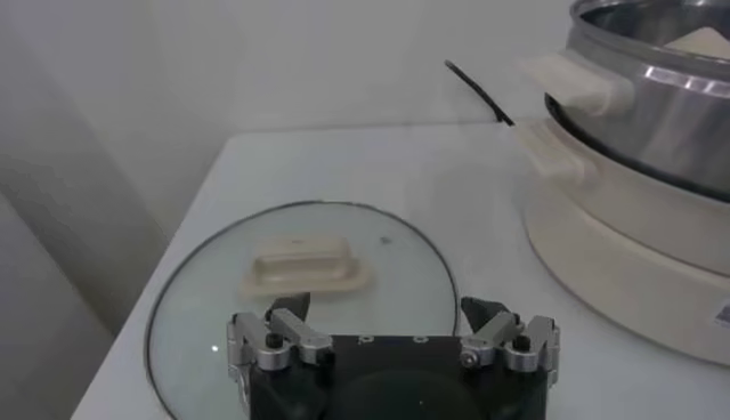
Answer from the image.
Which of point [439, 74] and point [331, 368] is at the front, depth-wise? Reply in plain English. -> Looks like point [331, 368].
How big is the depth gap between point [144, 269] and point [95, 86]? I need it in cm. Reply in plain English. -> Something like 24.1 centimetres.
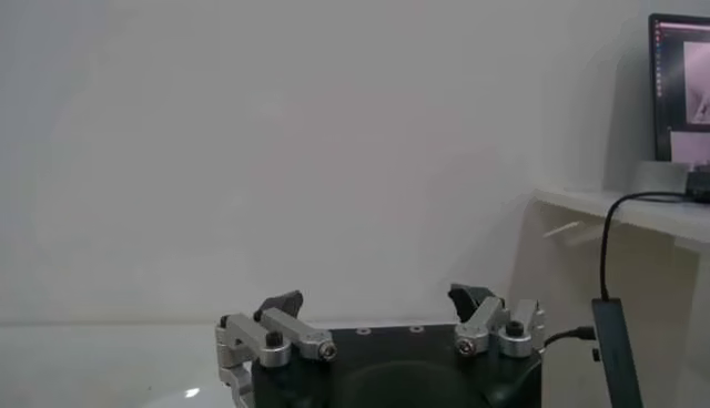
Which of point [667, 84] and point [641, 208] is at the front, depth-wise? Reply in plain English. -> Looks like point [641, 208].
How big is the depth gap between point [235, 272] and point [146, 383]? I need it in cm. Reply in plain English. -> Something like 13.9 centimetres.
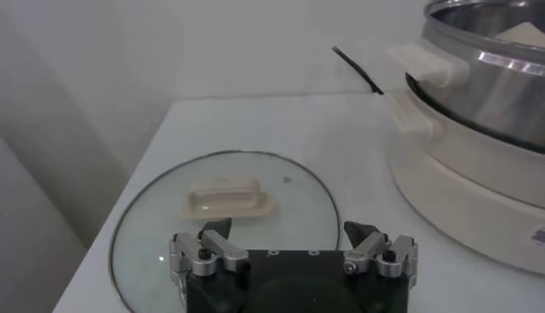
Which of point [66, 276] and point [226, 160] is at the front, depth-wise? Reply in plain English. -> Looks like point [226, 160].
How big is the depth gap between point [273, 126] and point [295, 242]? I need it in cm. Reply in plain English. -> Something like 19.9 centimetres.
